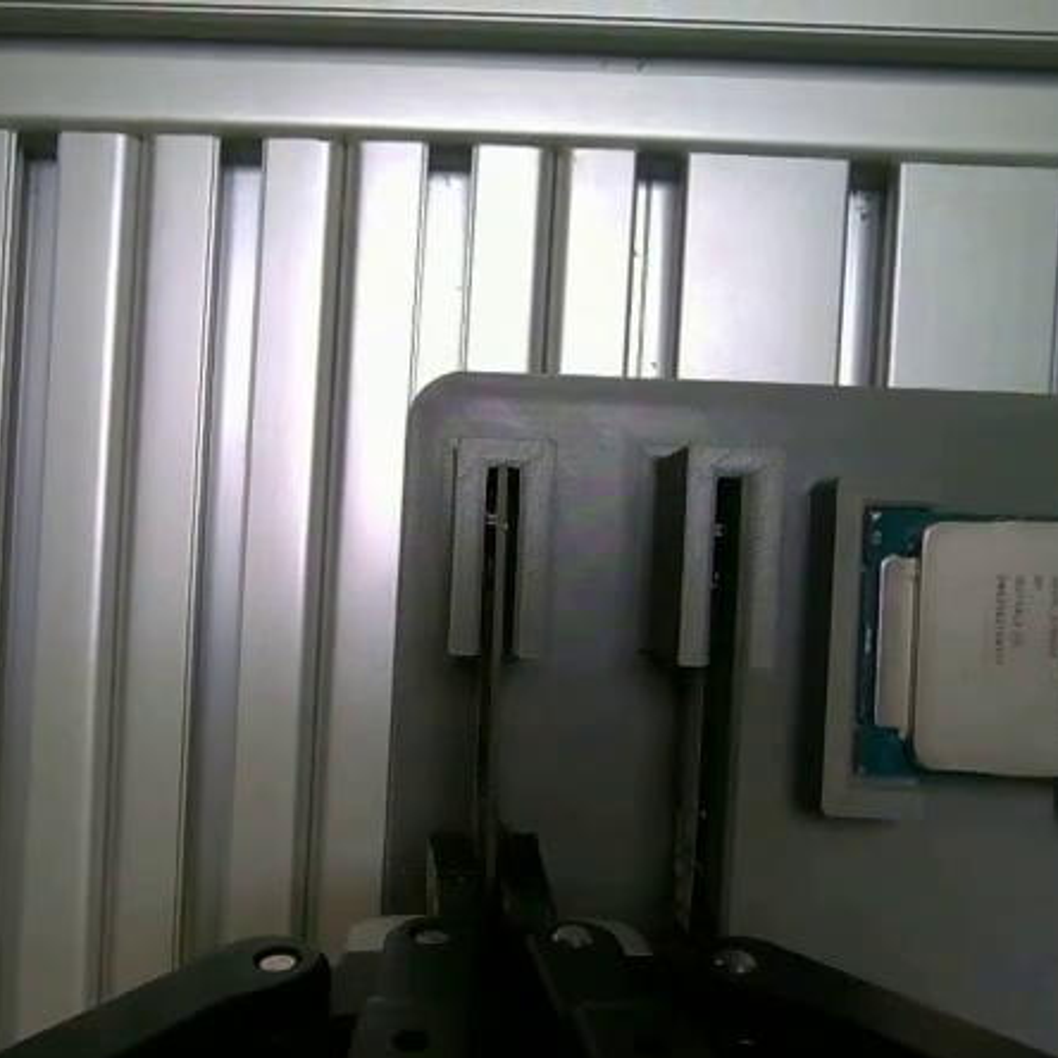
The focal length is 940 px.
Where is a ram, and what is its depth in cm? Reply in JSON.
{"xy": [489, 692], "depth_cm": 15.4}
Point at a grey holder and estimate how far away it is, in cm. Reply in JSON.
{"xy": [596, 789], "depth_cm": 17.1}
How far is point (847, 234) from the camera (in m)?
0.178
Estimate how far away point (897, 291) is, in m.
0.175
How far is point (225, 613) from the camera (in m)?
0.183
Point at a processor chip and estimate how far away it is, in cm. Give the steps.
Pixel: (1030, 646)
Edges: (1020, 775), (1037, 523)
Apparent span = sqrt((1037 - 1020)^2 + (775 - 523)^2) = 253 px
True span: about 4.2 cm
Depth = focal length * true span / apparent span = 940 * 4.2 / 253 = 15.6 cm
